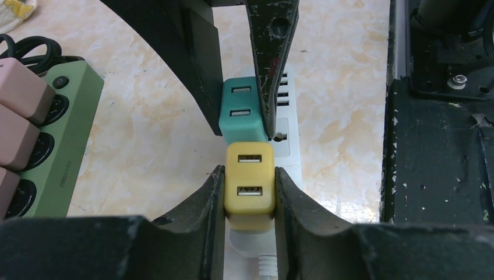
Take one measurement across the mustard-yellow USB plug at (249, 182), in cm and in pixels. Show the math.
Physical size: about 4.7 cm
Endpoints: (249, 142), (249, 230)
Size in pixels = 230 - 142 = 88 px
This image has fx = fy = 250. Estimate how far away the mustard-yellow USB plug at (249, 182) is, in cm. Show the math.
Distance from the camera = focal length * physical size / size in pixels = 250 * 4.7 / 88 = 13.4 cm
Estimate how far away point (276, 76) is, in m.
0.119
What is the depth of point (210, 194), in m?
0.099
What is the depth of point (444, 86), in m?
0.218
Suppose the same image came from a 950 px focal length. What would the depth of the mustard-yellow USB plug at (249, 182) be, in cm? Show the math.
Distance from the camera = focal length * physical size / size in pixels = 950 * 4.7 / 88 = 50.7 cm
